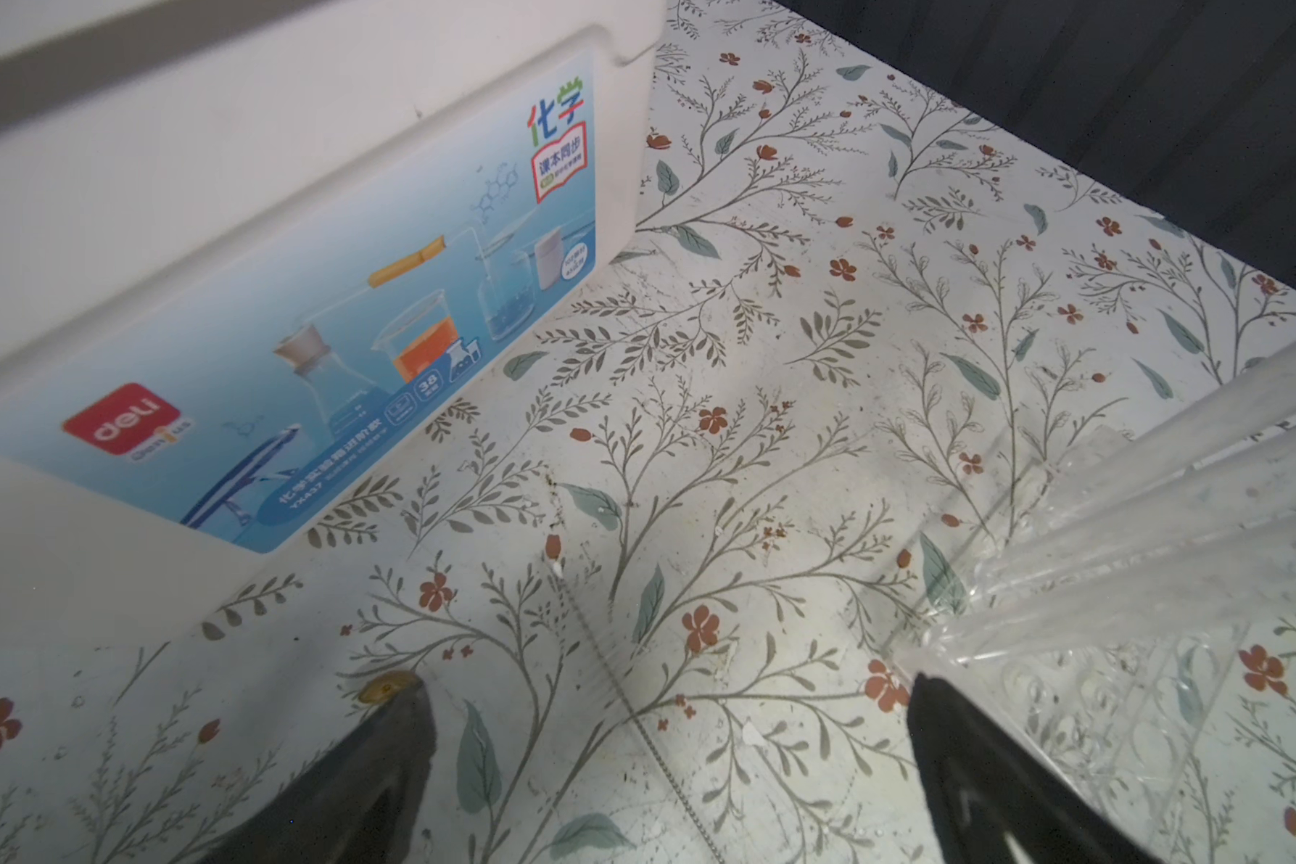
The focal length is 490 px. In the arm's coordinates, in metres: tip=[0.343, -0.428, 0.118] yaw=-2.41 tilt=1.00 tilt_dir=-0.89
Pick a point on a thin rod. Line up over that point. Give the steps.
Thin rod: at (630, 710)
Spot straight below the gripper: (649, 725)
Offset right in the image ≈ -0.007 m
Offset up in the image ≈ 0.005 m
Image right, in the arm's axes = (cos(yaw), sin(yaw)) = (cos(-2.41), sin(-2.41)) = (-0.744, -0.668)
Image up, in the arm's axes = (-sin(yaw), cos(yaw)) = (0.668, -0.744)
Move = offset right * image right + offset up * image up = -0.007 * (-0.744, -0.668) + 0.005 * (0.668, -0.744) = (0.009, 0.001) m
Goal = tip + move = (0.343, -0.428) + (0.009, 0.001) = (0.352, -0.427) m
Distance to move = sqrt(0.009^2 + 0.001^2) = 0.009 m
Already lined up (within 0.02 m)? 0.009 < 0.02, so yes
